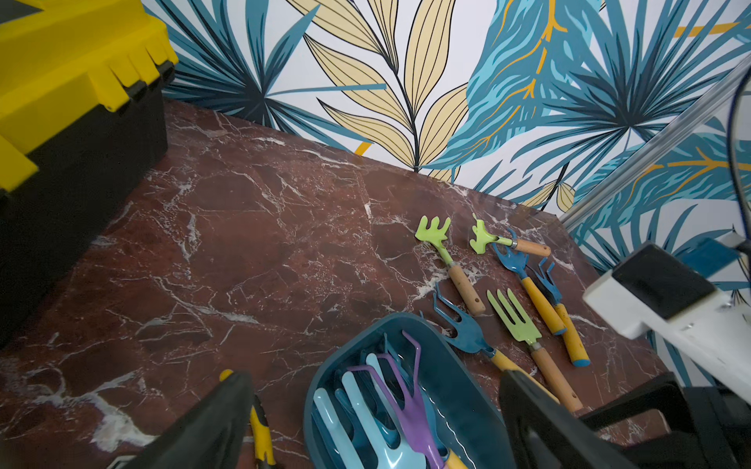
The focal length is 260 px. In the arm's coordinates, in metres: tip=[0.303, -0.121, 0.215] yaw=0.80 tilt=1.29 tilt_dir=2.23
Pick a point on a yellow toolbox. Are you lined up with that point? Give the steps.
Yellow toolbox: pixel (87, 54)
Going straight down, the gripper lands at: (276, 459)
Offset right in the picture: about -0.227 m
Offset up in the picture: about 0.209 m
Picture right, in the arm's axes = (cos(yaw), sin(yaw)) = (cos(0.80), sin(0.80)) = (0.697, 0.717)
Picture up, in the arm's axes = (-sin(yaw), cos(yaw)) = (-0.717, 0.697)
Move = offset right * picture right + offset up * picture up = -0.227 * (0.697, 0.717) + 0.209 * (-0.717, 0.697) = (-0.308, -0.017) m
New position = tip + move = (0.303, -0.121) + (-0.308, -0.017) = (-0.005, -0.138) m
Distance to move = sqrt((-0.308)^2 + (-0.017)^2) = 0.308 m
Lined up (within 0.02 m)? 0.308 >= 0.02, so no
